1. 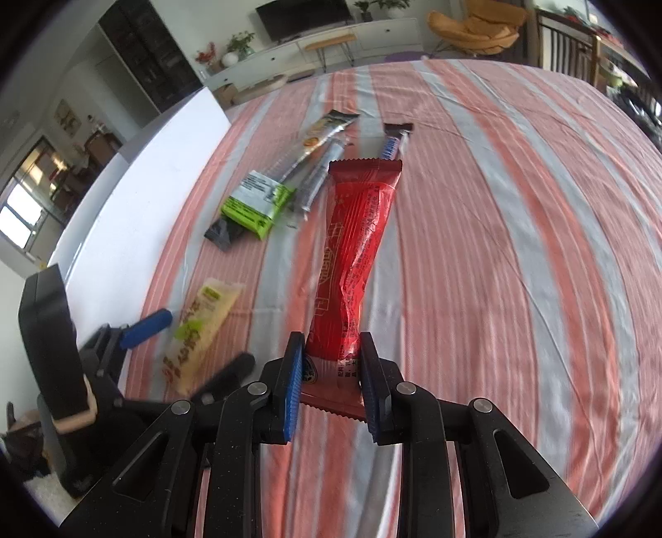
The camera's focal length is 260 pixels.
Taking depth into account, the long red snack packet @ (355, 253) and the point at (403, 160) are 0.155 metres apart.
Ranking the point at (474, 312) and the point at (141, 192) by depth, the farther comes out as the point at (141, 192).
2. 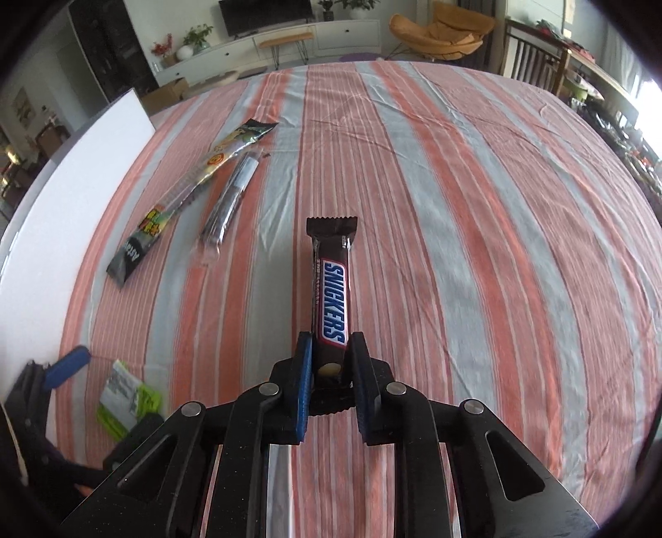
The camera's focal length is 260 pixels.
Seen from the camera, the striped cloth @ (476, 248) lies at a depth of 0.148 metres.
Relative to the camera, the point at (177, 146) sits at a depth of 0.266 metres.
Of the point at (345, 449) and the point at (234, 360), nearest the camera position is the point at (345, 449).
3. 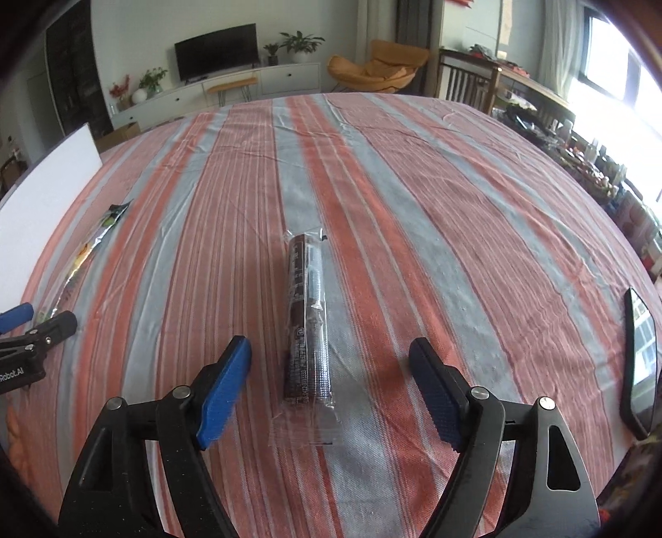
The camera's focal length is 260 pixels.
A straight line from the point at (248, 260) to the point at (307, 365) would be 0.085 metres long.
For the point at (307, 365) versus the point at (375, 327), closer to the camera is the point at (307, 365).
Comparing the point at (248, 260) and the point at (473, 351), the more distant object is the point at (248, 260).
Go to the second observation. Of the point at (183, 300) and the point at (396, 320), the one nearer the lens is the point at (396, 320).
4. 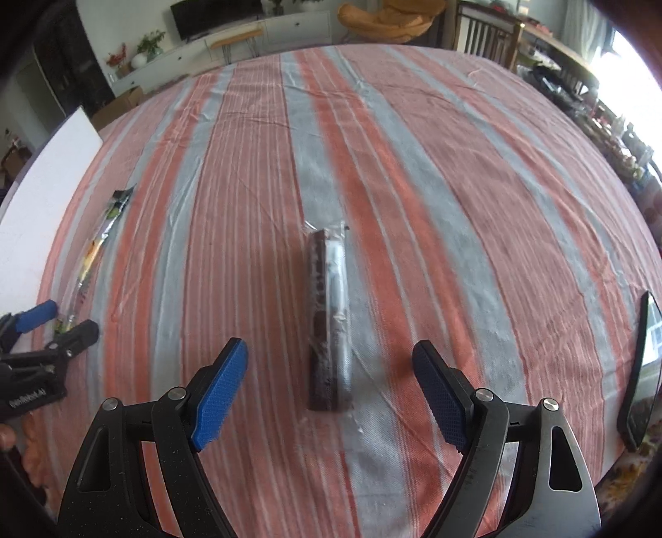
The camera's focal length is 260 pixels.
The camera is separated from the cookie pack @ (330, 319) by 0.114 metres.
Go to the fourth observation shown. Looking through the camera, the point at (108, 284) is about 0.152 metres away.
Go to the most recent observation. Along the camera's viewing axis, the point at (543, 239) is 0.141 metres out.
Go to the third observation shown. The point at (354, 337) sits 0.126 metres from the camera.
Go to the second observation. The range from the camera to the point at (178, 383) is 0.128 metres.
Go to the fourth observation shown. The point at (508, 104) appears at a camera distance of 0.237 metres.
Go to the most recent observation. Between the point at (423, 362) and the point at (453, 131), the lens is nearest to the point at (423, 362).
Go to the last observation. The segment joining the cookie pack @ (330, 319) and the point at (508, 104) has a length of 0.392 metres.
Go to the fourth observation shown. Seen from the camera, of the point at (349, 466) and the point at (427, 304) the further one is the point at (427, 304).
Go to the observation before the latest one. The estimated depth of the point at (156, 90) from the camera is 1.718 metres.
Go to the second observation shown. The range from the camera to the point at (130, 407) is 0.110 metres.
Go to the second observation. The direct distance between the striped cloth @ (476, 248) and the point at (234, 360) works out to 0.165 metres.
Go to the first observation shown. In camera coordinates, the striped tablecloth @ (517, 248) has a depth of 0.141 metres.
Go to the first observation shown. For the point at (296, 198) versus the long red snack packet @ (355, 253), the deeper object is the point at (296, 198).
